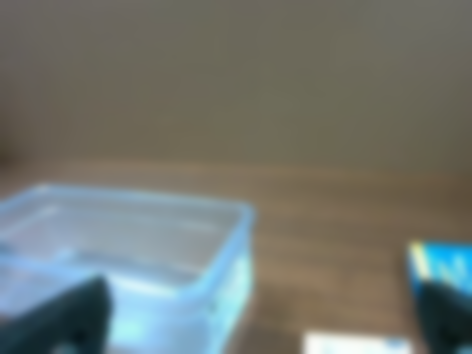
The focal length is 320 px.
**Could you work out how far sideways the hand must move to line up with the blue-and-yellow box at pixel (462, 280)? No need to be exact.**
right by 180 mm

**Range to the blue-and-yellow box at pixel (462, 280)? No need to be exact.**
about 300 mm

